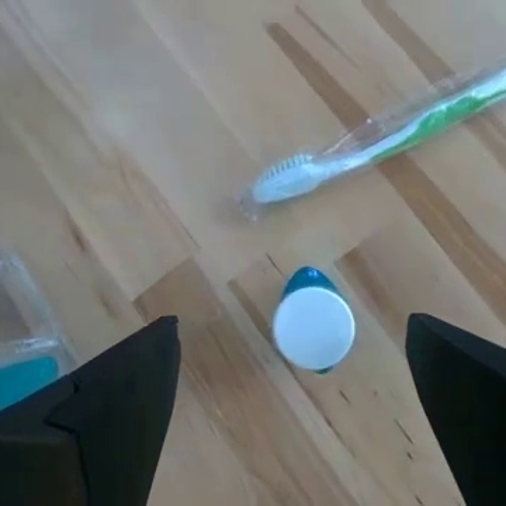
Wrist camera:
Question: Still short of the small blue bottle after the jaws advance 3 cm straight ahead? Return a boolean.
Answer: False

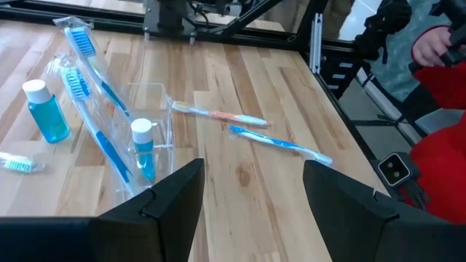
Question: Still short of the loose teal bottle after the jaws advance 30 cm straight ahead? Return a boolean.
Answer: False

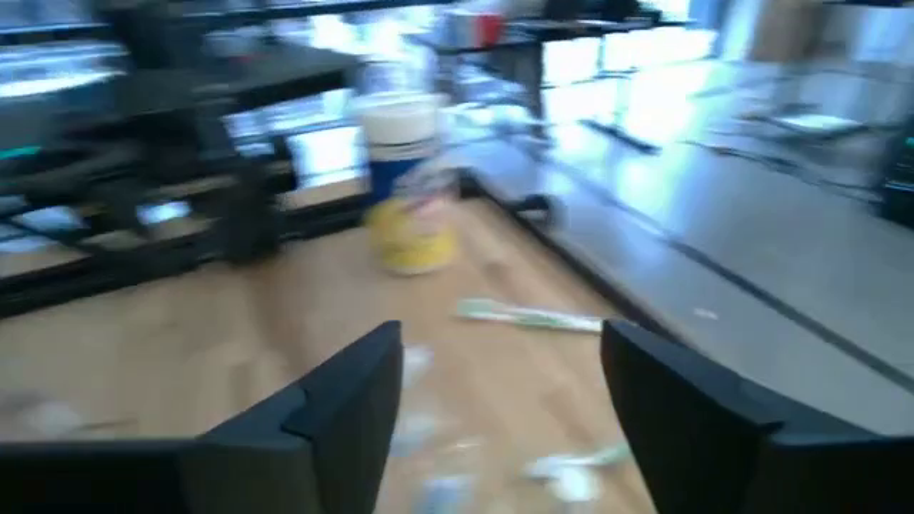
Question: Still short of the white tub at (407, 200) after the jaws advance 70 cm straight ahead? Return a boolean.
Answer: False

